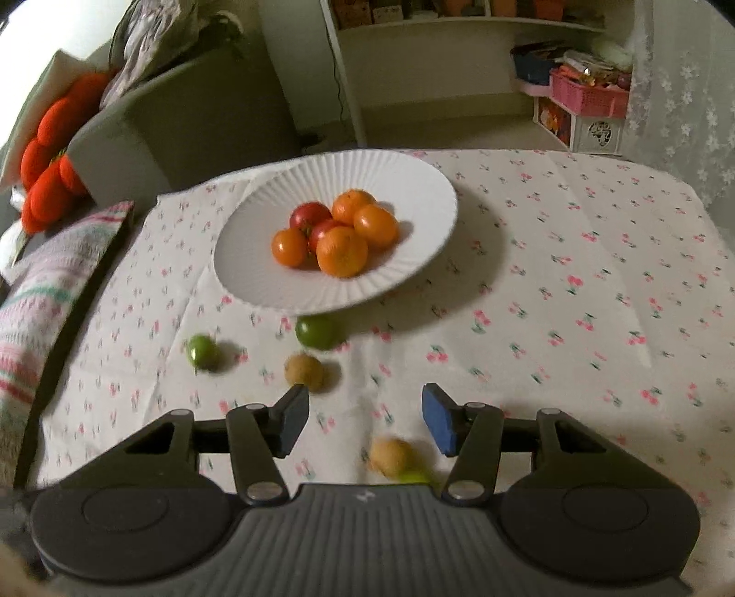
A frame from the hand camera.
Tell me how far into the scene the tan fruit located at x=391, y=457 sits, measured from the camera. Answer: Around 17.4 centimeters.
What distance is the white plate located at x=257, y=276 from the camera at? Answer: Around 26.8 centimeters.
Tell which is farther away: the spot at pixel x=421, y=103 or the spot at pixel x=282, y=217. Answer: The spot at pixel x=421, y=103.
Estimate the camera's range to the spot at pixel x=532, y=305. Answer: Around 23.0 centimeters.
